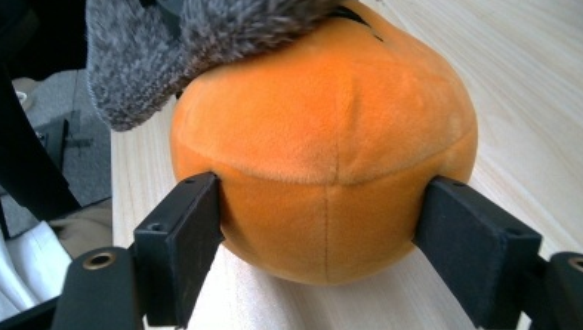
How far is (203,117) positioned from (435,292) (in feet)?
0.444

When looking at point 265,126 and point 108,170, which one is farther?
point 108,170

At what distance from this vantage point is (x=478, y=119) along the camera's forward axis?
0.701 feet

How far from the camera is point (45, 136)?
1.229 m

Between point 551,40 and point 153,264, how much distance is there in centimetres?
31.8

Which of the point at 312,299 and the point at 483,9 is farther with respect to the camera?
the point at 483,9

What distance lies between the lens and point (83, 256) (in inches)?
2.49

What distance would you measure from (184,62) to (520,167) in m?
0.191

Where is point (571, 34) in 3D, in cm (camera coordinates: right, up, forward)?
(21.8, 10.1, 25.3)

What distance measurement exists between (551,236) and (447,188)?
12.6 centimetres

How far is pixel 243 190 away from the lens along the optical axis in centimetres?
8.5

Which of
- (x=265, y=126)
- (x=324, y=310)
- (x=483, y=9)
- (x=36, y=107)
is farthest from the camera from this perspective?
(x=36, y=107)

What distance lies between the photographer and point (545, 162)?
18.9 cm

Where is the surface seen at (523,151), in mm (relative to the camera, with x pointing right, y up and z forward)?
(140, 8, 195)

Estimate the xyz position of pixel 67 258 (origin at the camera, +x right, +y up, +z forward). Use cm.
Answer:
(-18.4, -7.7, 25.9)

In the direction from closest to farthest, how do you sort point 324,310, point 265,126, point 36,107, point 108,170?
point 265,126 → point 324,310 → point 108,170 → point 36,107

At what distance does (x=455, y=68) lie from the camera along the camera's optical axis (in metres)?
0.246

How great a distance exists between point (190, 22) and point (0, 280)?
0.267 meters

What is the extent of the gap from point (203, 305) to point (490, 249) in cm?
13.8

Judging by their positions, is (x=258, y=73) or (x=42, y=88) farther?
(x=42, y=88)

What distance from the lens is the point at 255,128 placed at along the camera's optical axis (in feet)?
0.267

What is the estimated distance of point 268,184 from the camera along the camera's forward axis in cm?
8.1

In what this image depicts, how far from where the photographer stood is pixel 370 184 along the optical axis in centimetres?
7.9
